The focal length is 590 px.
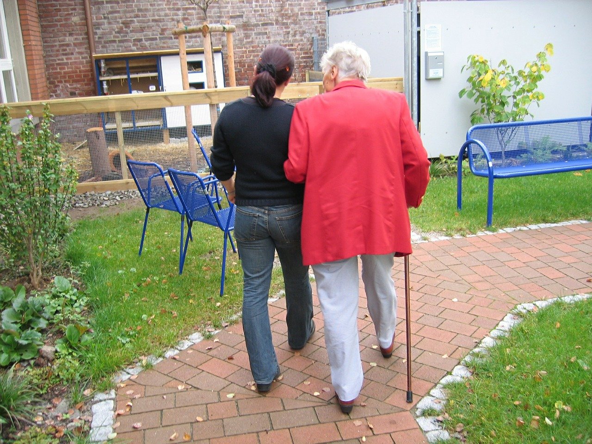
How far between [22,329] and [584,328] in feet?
11.4

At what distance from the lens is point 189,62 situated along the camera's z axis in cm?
1214

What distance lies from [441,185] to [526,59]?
2495 millimetres

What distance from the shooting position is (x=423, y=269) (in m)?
4.86

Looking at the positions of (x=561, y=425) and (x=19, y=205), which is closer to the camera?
(x=561, y=425)

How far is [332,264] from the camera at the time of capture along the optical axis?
2.84 m

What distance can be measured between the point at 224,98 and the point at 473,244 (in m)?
3.67

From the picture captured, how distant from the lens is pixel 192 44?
12.4 metres

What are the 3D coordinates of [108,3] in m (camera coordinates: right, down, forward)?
(-3.79, -4.42, 11.95)

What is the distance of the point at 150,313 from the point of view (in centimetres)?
411

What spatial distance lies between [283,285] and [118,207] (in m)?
3.41

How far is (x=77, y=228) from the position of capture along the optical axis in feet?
20.7

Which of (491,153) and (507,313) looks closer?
(507,313)

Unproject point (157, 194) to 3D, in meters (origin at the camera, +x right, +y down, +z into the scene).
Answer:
(-1.19, -0.24, 5.10)

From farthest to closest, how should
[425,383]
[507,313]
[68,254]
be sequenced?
[68,254], [507,313], [425,383]

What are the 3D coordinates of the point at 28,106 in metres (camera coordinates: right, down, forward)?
(-3.17, -1.37, 7.01)

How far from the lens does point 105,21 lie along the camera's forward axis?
12.0 metres

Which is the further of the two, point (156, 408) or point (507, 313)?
point (507, 313)

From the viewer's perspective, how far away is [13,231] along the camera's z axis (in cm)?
419

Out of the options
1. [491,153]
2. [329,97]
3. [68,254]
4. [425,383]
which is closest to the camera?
[329,97]

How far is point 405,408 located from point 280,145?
4.79 ft

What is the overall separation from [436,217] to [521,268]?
147 centimetres

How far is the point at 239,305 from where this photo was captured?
424cm
